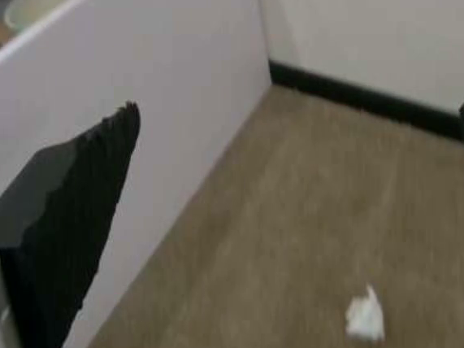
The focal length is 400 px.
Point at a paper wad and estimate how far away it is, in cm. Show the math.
Location: (366, 318)
Edges: (345, 313), (383, 313)
Size in the image = 383 - 345 = 38 px
Actual size ~ 6.0 cm
Depth = focal length * actual size / size in the image = 400 * 6.0 / 38 = 63.2 cm
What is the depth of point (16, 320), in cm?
7.7
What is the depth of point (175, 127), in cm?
76.8
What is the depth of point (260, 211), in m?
0.80
